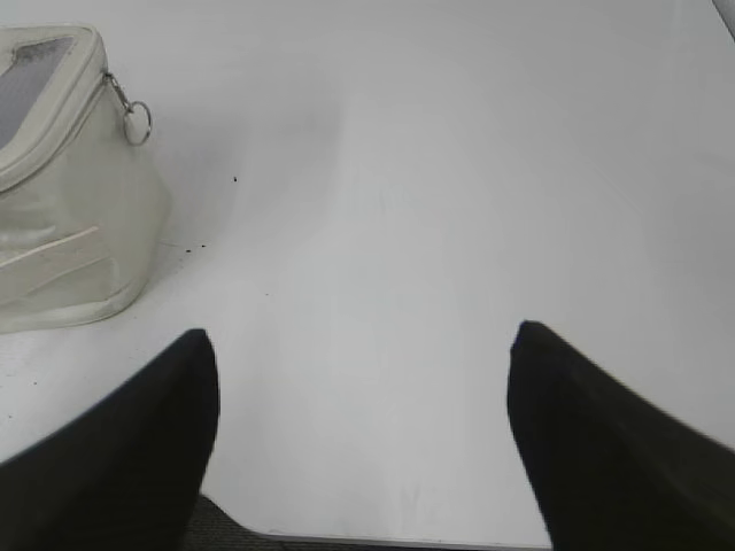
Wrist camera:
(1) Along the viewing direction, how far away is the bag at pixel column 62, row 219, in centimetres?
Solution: Approx. 31.6 centimetres
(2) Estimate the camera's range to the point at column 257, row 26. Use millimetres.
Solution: Approx. 589 millimetres
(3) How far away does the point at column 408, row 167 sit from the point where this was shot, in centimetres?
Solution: Approx. 45.3 centimetres
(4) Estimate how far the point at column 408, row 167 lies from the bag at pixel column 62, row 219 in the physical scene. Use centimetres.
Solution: Approx. 24.9 centimetres
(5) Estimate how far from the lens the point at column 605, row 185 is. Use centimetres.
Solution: Approx. 42.5 centimetres
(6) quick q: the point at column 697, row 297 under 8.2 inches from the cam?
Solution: No
